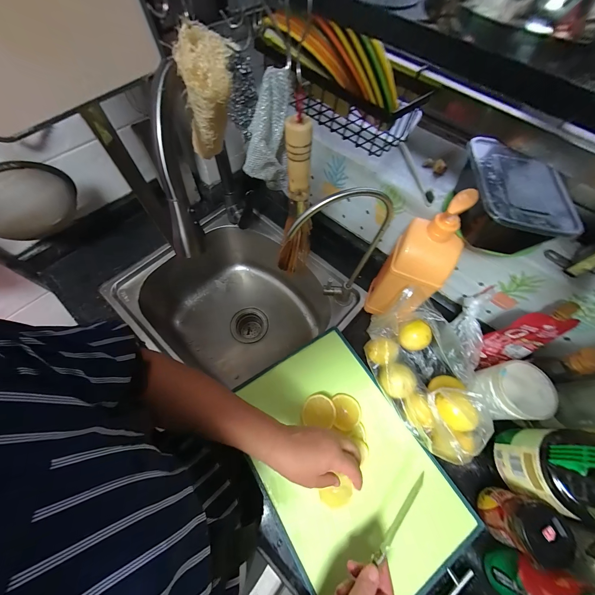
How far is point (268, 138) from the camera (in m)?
0.275
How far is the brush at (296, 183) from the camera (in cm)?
36.5
